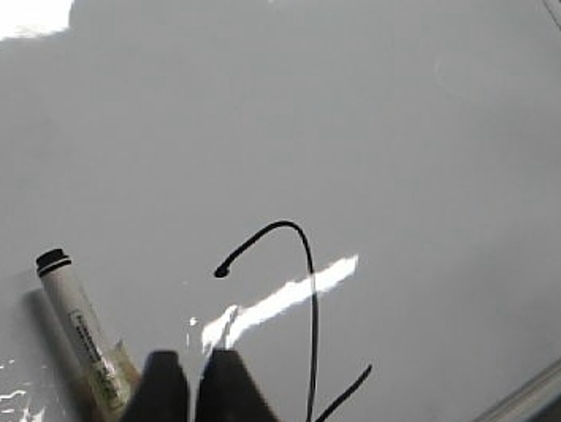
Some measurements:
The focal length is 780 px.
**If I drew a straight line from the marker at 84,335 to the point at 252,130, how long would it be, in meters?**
Close to 0.165 m.

